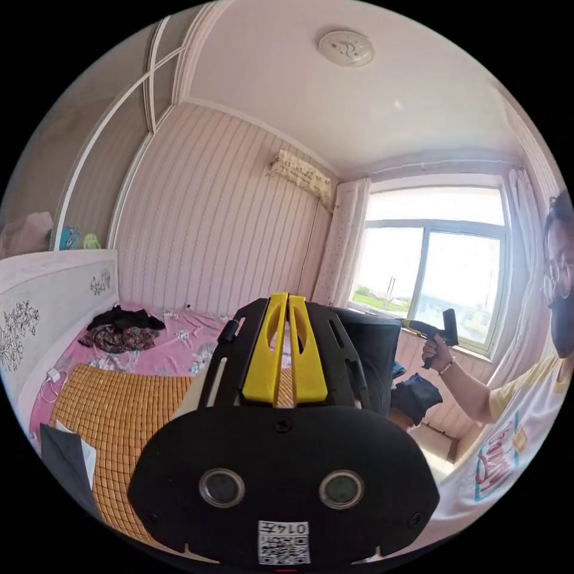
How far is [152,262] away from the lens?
1.693 m

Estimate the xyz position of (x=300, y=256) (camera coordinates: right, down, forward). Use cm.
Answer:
(18.8, -63.8, 291.2)

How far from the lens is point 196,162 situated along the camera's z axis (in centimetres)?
166.4

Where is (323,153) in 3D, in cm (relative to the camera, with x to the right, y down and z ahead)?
(61.5, -250.9, 239.4)

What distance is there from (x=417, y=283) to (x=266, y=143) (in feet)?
10.791

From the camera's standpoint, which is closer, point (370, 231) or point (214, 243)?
point (214, 243)

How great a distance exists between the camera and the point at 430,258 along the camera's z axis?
2.021 meters

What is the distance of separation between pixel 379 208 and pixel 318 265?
164.4 cm

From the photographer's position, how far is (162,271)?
5.853 feet

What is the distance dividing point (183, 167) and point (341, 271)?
2.966 meters

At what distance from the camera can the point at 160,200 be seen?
1.571 metres

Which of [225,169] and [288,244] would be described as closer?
[225,169]

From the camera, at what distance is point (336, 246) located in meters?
2.979

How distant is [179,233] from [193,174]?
838 millimetres

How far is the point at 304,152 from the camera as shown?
7.909 feet

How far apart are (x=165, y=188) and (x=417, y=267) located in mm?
3796

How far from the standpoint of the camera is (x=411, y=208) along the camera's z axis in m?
2.237

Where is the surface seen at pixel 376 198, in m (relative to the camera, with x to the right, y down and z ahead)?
(1.705, -1.852, 2.728)

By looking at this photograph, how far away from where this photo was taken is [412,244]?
2.263 metres

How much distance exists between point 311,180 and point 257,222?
1.185 metres

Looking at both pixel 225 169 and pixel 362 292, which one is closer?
pixel 225 169
